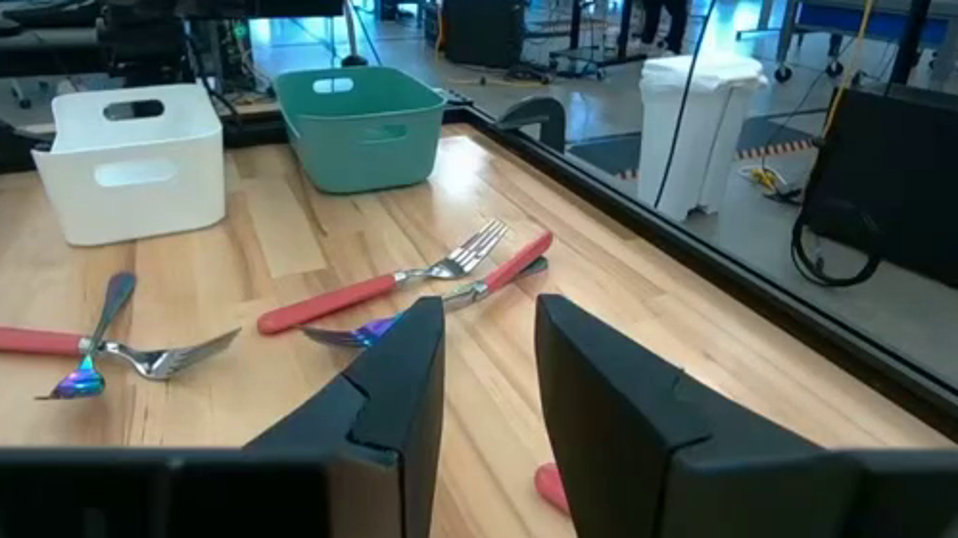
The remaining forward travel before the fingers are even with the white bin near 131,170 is 14.1 inches.
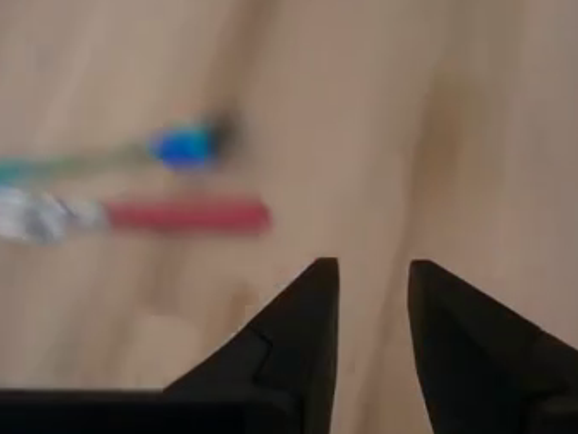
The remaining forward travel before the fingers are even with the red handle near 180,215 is 7.7 inches.
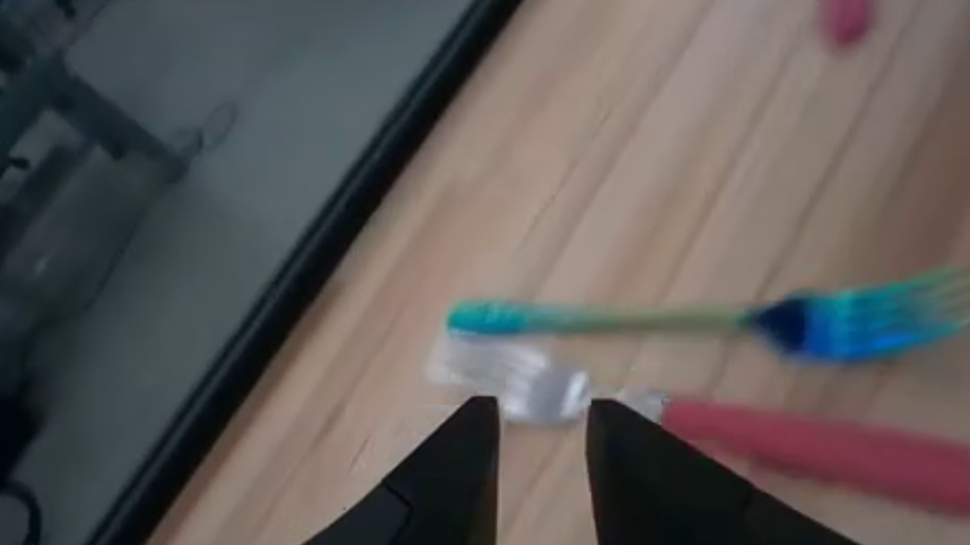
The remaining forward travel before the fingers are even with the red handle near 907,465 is 3.2 inches.
